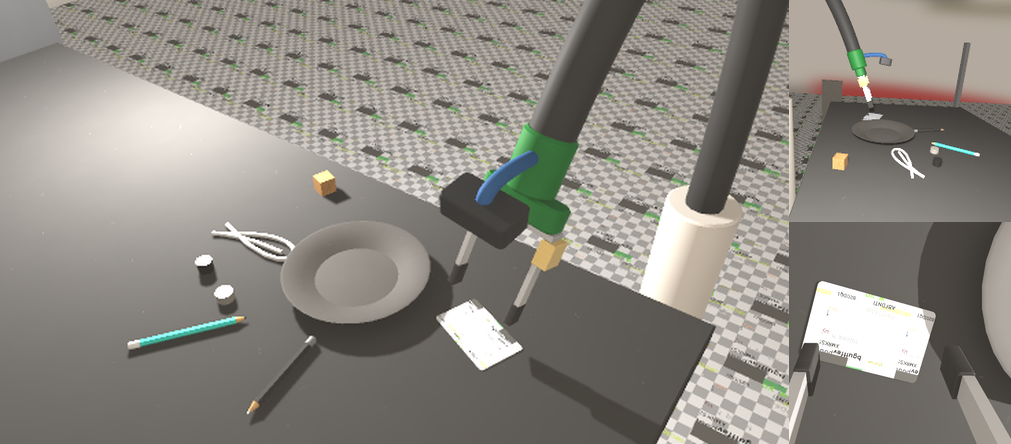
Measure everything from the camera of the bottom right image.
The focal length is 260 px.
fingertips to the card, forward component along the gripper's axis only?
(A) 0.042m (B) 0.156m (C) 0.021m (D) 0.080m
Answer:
A
